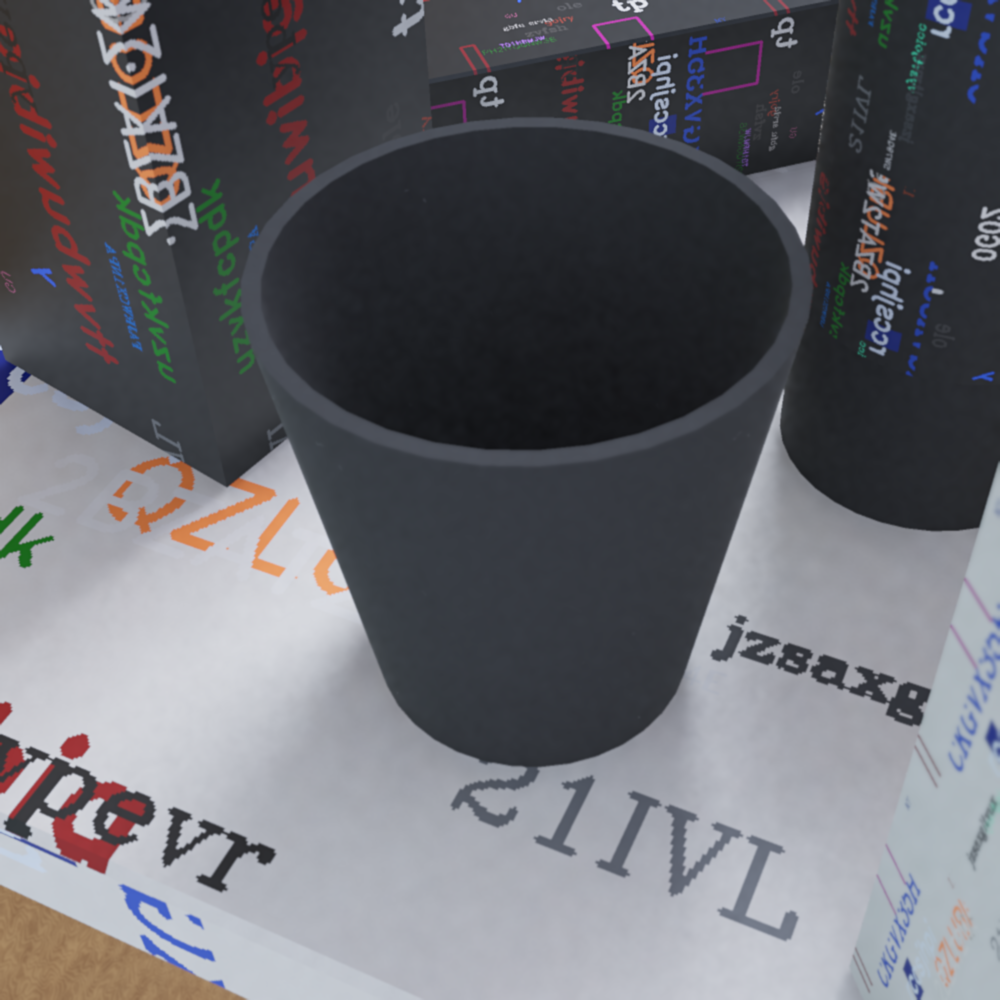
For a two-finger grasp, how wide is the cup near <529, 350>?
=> approx. 8.1 cm
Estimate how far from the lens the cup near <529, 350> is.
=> approx. 27.6 cm
